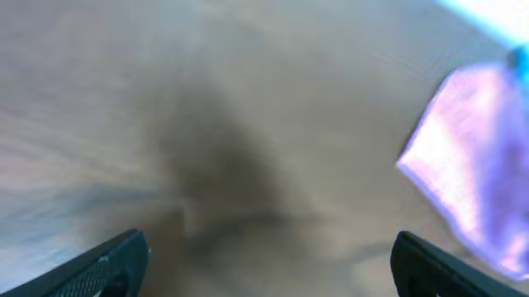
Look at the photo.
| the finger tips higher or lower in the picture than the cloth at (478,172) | lower |
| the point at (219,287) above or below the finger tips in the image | below |
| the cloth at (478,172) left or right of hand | right |
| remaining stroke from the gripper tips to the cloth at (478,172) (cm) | 21.9 |
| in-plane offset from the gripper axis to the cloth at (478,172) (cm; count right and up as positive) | [27.0, -10.4] |
